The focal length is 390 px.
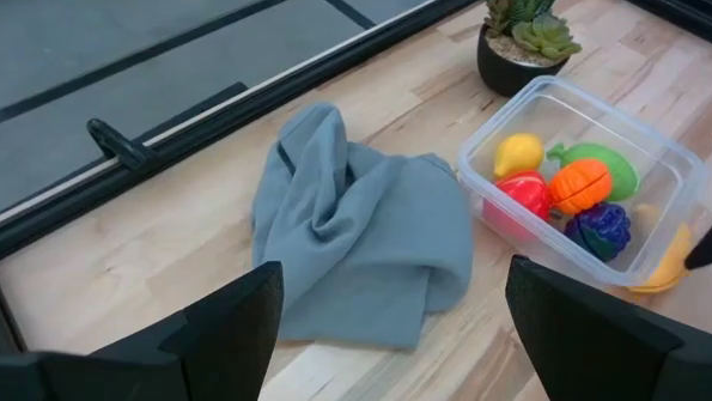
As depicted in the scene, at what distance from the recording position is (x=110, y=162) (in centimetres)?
36.7

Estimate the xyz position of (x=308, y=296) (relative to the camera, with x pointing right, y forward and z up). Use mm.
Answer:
(-35, 285, -71)

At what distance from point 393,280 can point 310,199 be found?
9.0 centimetres

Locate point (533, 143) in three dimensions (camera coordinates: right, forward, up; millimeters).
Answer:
(170, 371, 55)

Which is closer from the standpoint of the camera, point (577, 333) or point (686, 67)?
point (577, 333)

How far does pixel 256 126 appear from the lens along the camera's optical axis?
0.420m

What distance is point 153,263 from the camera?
1.085 ft

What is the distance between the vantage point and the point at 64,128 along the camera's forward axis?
1458 millimetres

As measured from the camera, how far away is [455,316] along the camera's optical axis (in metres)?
0.321

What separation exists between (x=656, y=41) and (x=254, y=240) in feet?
2.029

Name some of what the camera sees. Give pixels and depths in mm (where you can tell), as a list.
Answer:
- clear tupperware (682, 169)
- grey cloth (353, 229): 280 mm

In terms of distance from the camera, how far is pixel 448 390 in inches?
11.40

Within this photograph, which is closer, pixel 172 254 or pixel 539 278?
pixel 539 278

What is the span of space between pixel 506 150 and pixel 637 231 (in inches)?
5.16

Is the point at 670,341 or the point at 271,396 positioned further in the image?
the point at 271,396

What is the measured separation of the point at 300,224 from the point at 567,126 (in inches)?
11.70

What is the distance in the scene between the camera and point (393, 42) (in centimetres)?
50.5

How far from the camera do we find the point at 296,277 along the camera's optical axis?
0.272 meters
